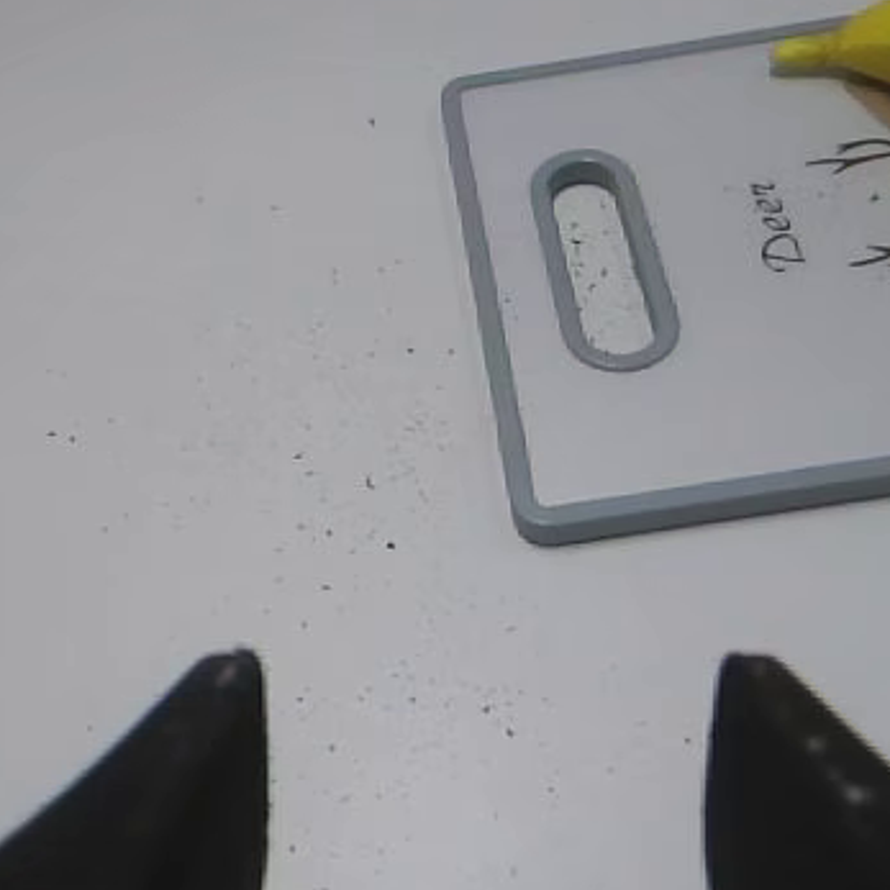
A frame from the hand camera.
Input: How far is the board at (x=714, y=414) from where the fingertips are in inches?
Output: 12.3
